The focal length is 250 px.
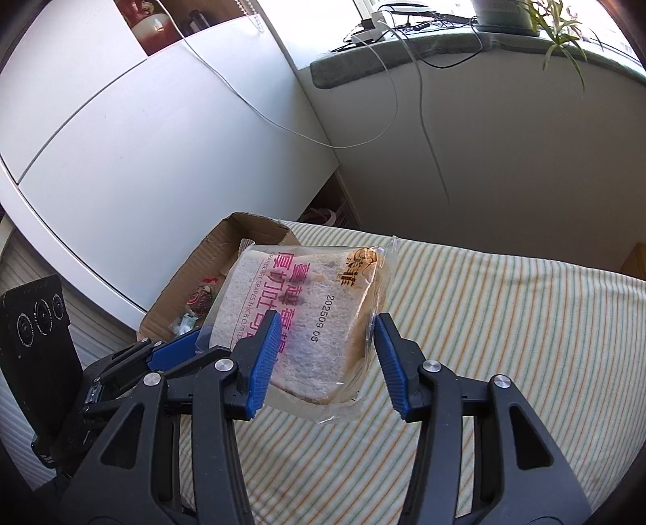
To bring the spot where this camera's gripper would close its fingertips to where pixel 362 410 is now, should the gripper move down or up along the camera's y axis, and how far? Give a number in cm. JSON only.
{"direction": "down", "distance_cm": 10.0}

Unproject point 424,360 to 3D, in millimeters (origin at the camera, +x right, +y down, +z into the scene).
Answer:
(36, 38, 79)

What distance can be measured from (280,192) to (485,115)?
48.3 cm

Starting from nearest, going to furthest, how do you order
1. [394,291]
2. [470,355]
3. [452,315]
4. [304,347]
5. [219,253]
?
[304,347] < [470,355] < [452,315] < [394,291] < [219,253]

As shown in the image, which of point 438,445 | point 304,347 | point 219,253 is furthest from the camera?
point 219,253

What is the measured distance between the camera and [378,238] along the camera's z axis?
0.993 feet

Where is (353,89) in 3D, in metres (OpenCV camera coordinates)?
(0.065, -0.377, 0.471)

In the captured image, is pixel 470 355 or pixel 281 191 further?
pixel 281 191

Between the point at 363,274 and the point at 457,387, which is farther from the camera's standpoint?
the point at 363,274

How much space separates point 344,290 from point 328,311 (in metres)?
0.012

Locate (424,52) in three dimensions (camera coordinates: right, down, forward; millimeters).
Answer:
(185, -375, 317)

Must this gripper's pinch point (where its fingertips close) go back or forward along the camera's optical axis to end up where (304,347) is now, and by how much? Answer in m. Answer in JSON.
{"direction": "back", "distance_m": 0.022}

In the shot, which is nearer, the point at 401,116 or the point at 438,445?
the point at 438,445

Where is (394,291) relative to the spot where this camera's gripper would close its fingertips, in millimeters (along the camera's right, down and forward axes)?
(70, 1, 118)

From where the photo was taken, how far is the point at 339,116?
21.93 inches

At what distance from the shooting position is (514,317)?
0.172 m

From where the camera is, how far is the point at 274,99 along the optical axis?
1.585 feet

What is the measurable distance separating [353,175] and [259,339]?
679 mm

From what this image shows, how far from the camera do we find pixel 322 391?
0.097m

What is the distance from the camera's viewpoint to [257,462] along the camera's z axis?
0.176m

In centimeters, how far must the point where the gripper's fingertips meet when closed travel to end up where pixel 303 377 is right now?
3.5

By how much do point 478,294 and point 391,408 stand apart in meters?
0.132

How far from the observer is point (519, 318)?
0.553 feet

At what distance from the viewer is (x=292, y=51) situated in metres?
0.465

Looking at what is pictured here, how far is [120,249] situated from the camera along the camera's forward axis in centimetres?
30.6

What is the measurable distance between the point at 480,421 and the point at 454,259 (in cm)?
20.6

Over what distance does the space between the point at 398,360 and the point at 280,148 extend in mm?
552
